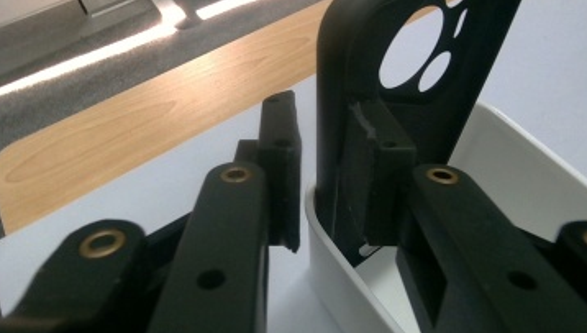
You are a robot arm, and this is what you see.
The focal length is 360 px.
Check whether the distance from the camera to the case located at <405, 56> exceeds 50 centimeters. Write 1 for yes and 0 for no. 0
Give me the depth of the spot at pixel <191, 173>. Answer in centimetres. Digits only. 25
Determine whether the spot at pixel <363, 151> is located at a distance greater than 20 centimeters from the camera. Write 1 for yes and 0 for no. 0
Could you check which is nearer to the camera, the spot at pixel <487, 23> or the spot at pixel <286, 7>? spot at pixel <487, 23>
